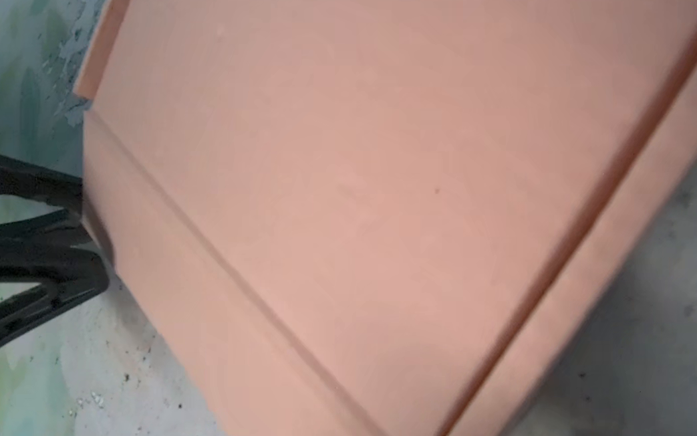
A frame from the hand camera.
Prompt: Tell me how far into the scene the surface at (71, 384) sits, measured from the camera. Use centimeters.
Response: 22.4cm

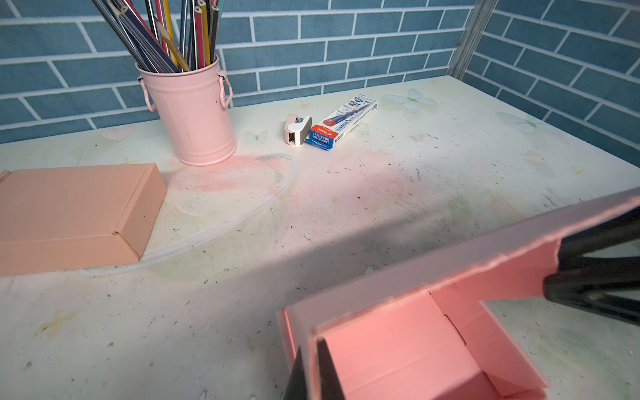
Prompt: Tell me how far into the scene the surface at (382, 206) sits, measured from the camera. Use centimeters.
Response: 30.1cm

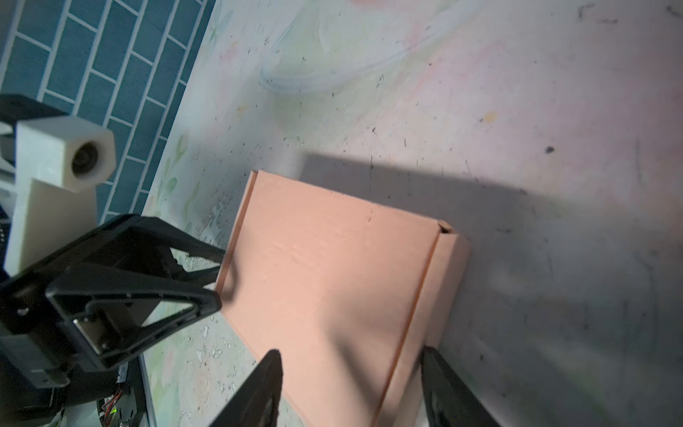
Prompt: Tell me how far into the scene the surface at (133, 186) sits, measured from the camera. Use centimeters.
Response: 55.3cm

